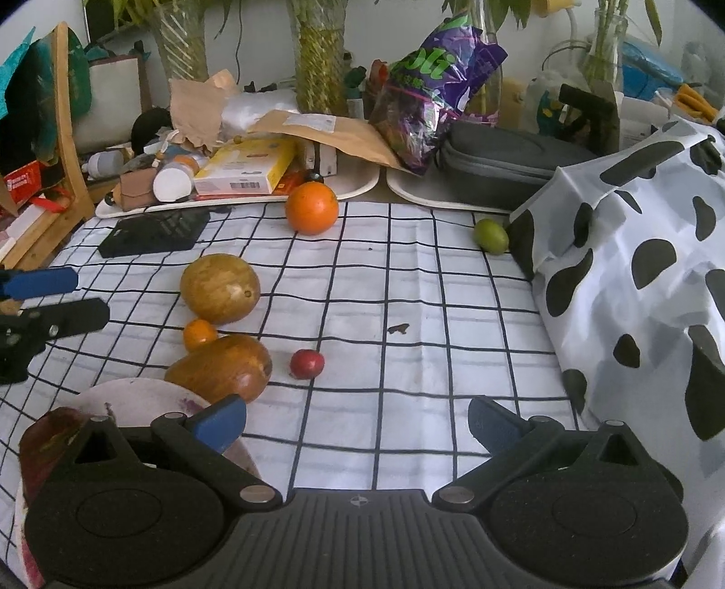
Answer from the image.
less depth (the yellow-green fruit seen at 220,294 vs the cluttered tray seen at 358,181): the yellow-green fruit
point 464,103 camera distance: 13.3 inches
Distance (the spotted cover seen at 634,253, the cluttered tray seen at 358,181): 11.9 inches
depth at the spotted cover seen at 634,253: 7.8 inches
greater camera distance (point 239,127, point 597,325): point 239,127
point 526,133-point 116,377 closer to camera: point 116,377
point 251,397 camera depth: 7.7 inches
